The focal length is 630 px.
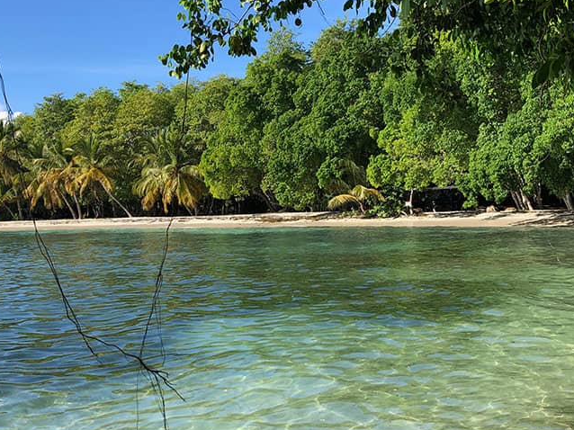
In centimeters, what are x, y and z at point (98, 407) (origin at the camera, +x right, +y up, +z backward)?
(-194, -199, -628)

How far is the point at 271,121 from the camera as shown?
43811mm

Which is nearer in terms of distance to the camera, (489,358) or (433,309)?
(489,358)

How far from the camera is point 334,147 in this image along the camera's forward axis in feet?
130

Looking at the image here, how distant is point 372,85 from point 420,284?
1018 inches

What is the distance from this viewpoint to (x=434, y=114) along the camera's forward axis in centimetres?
2946

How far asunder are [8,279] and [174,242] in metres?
13.7

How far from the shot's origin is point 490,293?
12814 millimetres

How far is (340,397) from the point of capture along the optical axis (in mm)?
6472

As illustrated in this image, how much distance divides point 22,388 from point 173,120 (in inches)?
1977

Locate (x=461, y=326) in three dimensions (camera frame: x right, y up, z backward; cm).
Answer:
(266, -172, -978)

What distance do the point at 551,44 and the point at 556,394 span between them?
338 centimetres

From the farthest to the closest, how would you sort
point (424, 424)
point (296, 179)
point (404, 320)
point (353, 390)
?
point (296, 179) > point (404, 320) > point (353, 390) > point (424, 424)

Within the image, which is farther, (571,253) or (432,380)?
(571,253)

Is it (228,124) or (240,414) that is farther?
(228,124)

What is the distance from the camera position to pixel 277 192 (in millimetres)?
44510

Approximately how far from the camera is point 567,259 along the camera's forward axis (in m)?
18.0

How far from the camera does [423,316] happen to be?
422 inches

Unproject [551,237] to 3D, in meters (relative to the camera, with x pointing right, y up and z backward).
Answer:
(10.19, -0.90, -24.99)

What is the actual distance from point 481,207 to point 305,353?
34937 mm

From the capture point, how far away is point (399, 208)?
132ft

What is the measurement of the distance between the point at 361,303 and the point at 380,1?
23.5ft

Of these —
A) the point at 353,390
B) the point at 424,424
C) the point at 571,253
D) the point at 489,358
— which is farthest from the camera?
the point at 571,253
